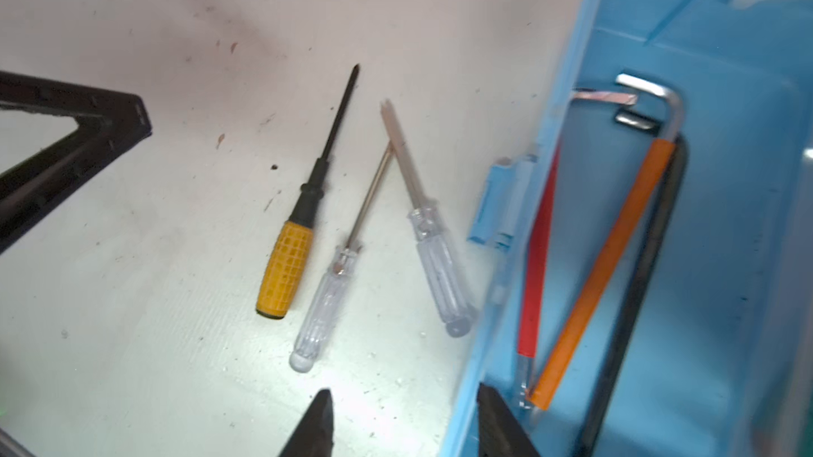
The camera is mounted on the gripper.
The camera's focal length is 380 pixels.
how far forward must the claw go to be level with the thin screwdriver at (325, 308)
11.7 centimetres
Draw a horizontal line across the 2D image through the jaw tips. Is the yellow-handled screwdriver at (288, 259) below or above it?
above
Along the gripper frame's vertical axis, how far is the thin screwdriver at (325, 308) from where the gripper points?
7.7 centimetres down
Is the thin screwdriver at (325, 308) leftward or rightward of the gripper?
left
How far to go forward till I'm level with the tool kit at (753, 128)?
15.1 centimetres
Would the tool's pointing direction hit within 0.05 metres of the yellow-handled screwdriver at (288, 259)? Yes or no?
no
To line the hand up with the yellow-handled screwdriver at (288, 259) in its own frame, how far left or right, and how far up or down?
6.5 centimetres left / 4.8 centimetres down
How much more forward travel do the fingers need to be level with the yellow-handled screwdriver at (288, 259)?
12.6 centimetres
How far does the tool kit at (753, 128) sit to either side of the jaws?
21.1 centimetres right
